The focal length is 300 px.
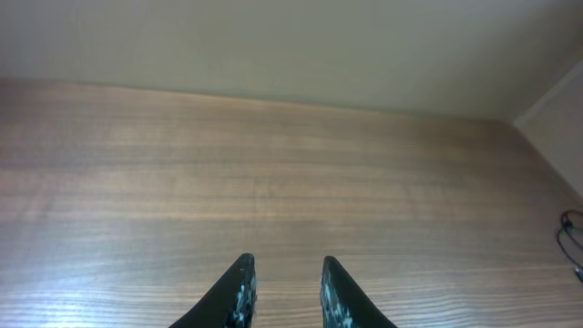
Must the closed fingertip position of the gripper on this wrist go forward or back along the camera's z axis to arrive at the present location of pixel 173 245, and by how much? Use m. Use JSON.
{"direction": "forward", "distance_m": 0.419}

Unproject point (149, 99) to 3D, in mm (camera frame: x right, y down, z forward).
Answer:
(-360, -163, 741)

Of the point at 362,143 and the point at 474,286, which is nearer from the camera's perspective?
the point at 474,286

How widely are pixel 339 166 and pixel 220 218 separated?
0.32 meters

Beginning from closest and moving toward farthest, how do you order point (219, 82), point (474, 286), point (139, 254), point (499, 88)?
point (139, 254)
point (474, 286)
point (219, 82)
point (499, 88)

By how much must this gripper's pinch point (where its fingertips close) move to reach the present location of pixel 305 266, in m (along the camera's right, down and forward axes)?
(0.025, 0.153, 0.446)

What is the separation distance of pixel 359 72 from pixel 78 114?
0.70 metres

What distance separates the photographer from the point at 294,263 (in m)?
0.54

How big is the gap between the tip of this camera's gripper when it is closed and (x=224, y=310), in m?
0.04

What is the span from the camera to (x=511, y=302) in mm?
581

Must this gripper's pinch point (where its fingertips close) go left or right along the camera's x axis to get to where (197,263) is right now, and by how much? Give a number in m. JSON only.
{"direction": "left", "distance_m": 0.162}

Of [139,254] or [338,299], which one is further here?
[139,254]

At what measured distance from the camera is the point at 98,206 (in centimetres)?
53.3

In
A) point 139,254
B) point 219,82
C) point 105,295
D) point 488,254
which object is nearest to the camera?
point 105,295

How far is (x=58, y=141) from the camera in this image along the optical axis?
603mm

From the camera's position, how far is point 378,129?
2.817ft

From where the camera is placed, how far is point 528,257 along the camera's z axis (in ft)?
2.18

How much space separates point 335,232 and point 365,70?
464 millimetres

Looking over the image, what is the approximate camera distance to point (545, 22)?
0.77m

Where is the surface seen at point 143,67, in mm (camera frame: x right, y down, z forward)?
(-368, -238, 724)

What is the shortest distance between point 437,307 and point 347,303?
59.3cm

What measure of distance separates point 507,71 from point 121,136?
1.07m

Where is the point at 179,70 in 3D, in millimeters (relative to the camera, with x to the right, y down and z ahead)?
(-284, -237, 743)

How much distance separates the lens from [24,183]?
0.53 metres

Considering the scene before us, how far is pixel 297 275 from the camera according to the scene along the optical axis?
527 millimetres

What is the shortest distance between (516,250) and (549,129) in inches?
20.65

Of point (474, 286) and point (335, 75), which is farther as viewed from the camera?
point (335, 75)
